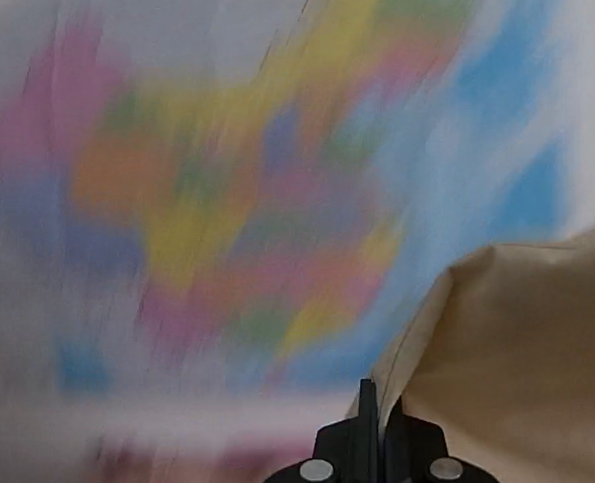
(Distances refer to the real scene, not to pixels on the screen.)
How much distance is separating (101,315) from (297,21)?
1.476 feet

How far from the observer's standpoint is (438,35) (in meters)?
0.432

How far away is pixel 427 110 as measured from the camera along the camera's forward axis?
0.449 m

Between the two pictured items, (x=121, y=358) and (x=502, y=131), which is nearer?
(x=502, y=131)

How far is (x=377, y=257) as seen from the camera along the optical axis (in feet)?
1.578

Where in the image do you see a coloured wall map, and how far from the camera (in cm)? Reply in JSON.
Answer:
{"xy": [265, 178], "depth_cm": 47.3}

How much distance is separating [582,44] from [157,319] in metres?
0.688

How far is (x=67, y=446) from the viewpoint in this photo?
56.1cm

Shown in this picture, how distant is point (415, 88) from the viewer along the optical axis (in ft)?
1.462

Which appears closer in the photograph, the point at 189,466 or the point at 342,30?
the point at 342,30

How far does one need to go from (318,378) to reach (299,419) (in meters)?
0.070

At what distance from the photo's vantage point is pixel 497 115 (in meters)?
0.444

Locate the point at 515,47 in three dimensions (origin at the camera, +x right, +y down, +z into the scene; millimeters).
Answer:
(264, -260, 427)

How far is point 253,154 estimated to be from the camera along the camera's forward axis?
469 millimetres

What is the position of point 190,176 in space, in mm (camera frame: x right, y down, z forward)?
(-129, -79, 477)

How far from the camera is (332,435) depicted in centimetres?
9.2

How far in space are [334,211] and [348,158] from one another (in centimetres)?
6.5
